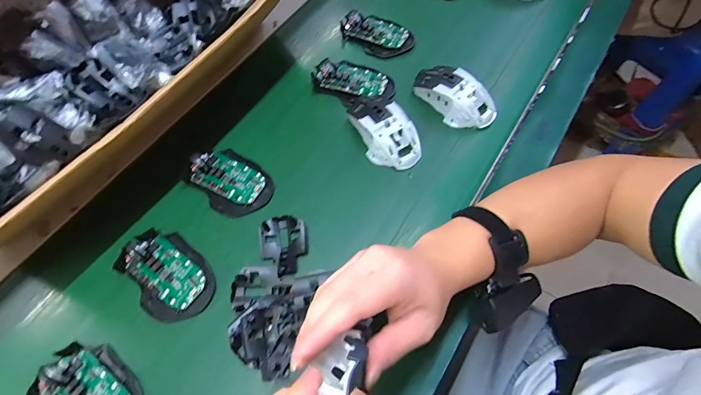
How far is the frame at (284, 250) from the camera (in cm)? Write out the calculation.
Opposite edges: (284, 215), (284, 276)
Physical span ≈ 6.8 cm
Apparent span = 276 - 215 = 61 px
Focal length ≈ 370 px
Depth = focal length · physical span / apparent span = 370 · 6.8 / 61 = 41.2 cm
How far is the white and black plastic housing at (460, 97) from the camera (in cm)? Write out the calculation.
Opposite edges: (425, 68), (486, 127)
Physical span ≈ 11.1 cm
Apparent span = √((486 - 425)² + (127 - 68)²) = 85 px
Depth = focal length · physical span / apparent span = 370 · 11.1 / 85 = 48.3 cm
